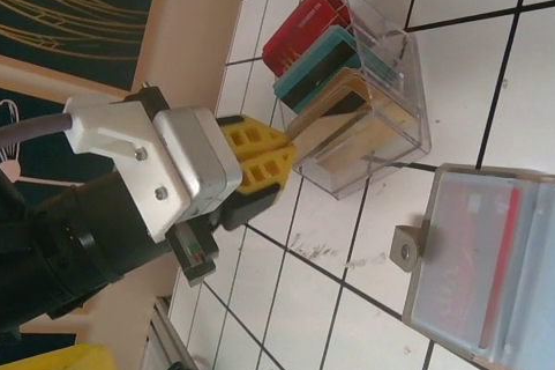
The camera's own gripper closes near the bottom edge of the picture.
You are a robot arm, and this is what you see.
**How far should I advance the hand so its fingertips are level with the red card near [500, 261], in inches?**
Roughly 5.1 in.

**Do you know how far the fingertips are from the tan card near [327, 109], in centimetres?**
Roughly 24.4 cm.

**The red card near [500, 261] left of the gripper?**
No

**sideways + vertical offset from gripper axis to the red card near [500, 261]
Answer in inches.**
3.4 in right and 2.5 in down.

